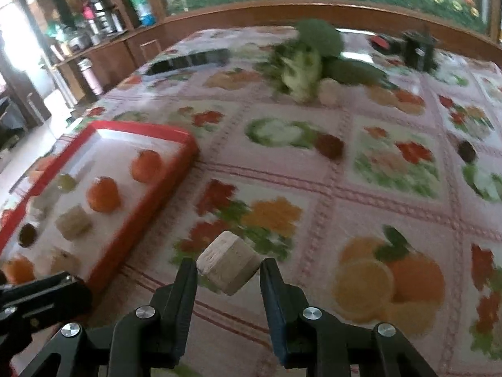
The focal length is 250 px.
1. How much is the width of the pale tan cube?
2.5 cm
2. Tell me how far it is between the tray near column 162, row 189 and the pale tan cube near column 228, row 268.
12.5 cm
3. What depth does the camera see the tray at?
21.4 cm
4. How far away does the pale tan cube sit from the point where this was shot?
10.8 cm
